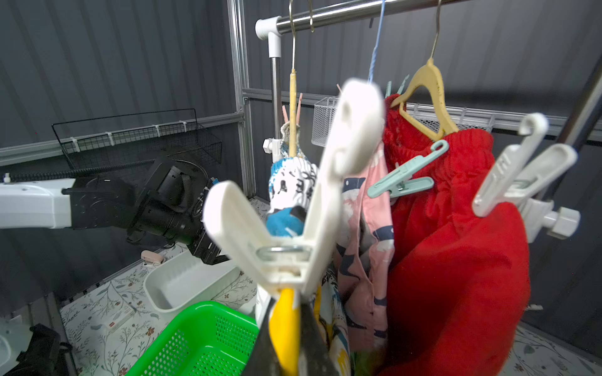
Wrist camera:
Query: Camera-to-spot at (330, 85) range in mm? Just the number.
Result: 673
Query: How far off is the spot at (153, 49) from whoever took this picture in mm? Just the number.
Result: 630
Query: Check whether the spot at (249, 155) lies at a greater depth than the spot at (506, 320). (yes/no)
Result: yes
Query: How much distance separates the camera from the spot at (375, 363) in mm? Just the number.
Result: 227
Query: What's the depth to the spot at (514, 154) in mm? Just the number.
Result: 130
